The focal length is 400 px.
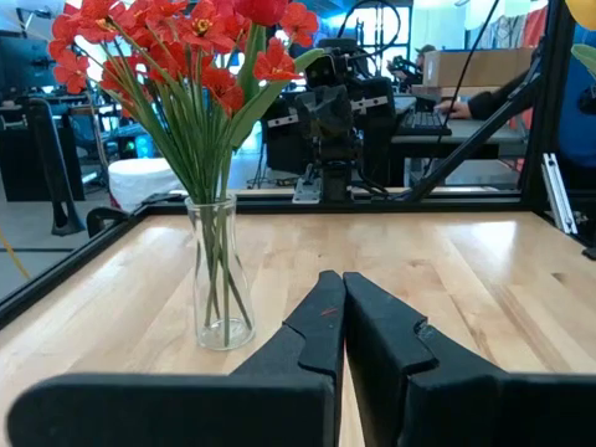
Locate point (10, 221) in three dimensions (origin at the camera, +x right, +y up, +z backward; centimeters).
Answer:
(-247.9, 1.5, -347.7)

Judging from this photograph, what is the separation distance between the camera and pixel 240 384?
0.036m

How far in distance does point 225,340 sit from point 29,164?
418.6cm

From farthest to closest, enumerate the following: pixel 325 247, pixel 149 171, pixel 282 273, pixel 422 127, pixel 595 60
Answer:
pixel 149 171 → pixel 422 127 → pixel 325 247 → pixel 282 273 → pixel 595 60

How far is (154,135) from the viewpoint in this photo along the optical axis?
313mm

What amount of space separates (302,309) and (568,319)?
439mm

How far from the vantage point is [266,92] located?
0.285 meters

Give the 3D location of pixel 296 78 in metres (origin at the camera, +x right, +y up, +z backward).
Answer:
(-0.001, 0.100, -0.277)

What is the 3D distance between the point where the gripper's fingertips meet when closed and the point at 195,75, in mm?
223

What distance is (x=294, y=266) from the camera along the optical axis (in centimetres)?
55.4

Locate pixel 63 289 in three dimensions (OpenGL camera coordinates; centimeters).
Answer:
(-29.7, -8.4, -51.1)

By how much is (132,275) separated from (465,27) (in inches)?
200.42

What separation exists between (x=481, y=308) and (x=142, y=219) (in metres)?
0.597

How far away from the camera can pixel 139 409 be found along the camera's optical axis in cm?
3.5

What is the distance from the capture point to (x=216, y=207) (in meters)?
0.343

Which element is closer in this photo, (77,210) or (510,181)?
(510,181)

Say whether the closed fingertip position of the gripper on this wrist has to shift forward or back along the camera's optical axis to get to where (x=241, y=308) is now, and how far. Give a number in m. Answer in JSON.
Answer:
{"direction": "forward", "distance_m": 0.267}

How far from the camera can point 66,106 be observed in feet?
12.768

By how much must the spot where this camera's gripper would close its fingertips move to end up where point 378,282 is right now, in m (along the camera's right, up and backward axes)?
(0.088, -0.053, -0.390)

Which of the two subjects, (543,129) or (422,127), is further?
(422,127)

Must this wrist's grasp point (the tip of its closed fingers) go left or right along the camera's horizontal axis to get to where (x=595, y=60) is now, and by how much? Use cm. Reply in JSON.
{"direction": "right", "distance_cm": 16.1}

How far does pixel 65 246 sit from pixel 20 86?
2208 mm

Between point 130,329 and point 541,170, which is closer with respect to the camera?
point 130,329

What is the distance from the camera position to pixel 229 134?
0.308m

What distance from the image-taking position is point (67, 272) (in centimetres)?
54.6

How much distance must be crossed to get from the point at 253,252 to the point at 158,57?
36.1 cm

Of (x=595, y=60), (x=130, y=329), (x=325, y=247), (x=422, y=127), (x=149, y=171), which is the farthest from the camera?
(x=149, y=171)
